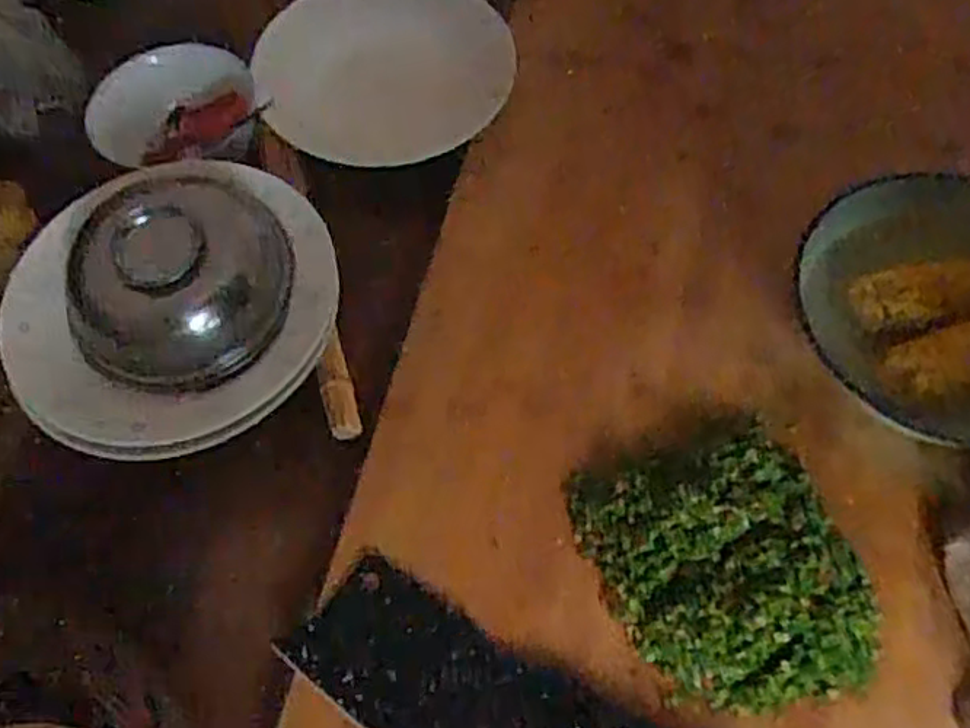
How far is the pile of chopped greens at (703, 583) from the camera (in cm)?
49.2
